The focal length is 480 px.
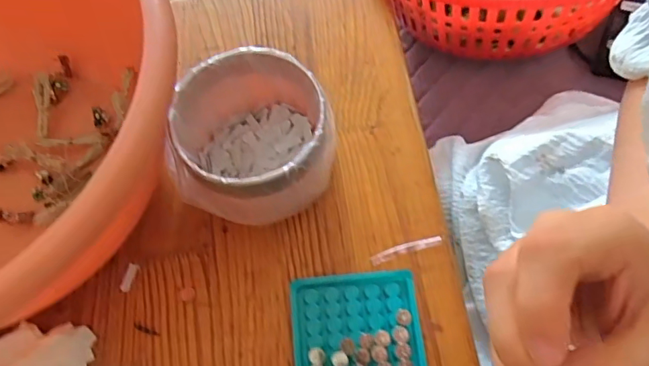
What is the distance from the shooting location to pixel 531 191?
37.9 centimetres

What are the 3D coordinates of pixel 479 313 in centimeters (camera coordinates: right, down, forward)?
(13.0, 10.9, 40.3)

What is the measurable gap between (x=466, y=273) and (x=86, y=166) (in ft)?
1.125

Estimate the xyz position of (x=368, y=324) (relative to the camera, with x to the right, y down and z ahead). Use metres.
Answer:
(0.033, 0.106, 0.356)

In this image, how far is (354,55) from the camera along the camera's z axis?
0.471 meters

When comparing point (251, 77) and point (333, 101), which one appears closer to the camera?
point (251, 77)

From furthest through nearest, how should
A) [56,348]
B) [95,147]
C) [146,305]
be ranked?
[95,147], [146,305], [56,348]

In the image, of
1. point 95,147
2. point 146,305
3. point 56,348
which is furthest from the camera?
point 95,147

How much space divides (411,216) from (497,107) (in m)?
0.216

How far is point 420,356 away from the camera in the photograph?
0.346 m

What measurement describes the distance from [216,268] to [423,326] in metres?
0.169

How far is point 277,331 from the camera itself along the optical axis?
0.362 m

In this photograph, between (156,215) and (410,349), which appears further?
(156,215)

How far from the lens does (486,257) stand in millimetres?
410

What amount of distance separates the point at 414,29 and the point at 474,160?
0.605ft

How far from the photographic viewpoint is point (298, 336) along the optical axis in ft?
1.158

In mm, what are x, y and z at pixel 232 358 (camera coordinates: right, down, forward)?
(-70, 133, 356)

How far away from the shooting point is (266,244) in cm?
39.5

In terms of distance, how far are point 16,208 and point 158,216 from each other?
124 millimetres

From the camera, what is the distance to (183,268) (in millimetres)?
386

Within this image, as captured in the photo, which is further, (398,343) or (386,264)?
(386,264)

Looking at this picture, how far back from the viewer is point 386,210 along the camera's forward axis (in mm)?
405
